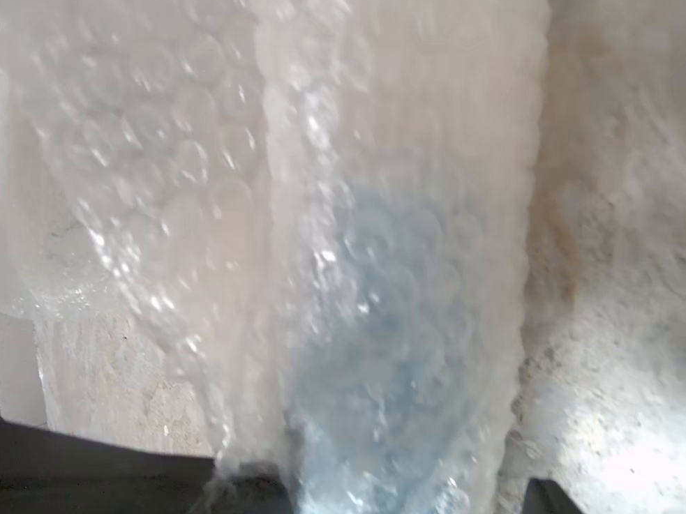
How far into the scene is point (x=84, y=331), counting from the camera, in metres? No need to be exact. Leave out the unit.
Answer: 0.49
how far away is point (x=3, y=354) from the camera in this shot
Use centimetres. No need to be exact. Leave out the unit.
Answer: 72
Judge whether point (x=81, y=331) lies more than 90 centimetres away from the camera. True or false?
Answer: false
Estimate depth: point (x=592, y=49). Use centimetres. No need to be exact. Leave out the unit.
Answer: 11
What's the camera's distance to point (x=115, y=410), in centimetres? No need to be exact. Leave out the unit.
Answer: 45
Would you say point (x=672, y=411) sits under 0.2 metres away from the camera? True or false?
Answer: true
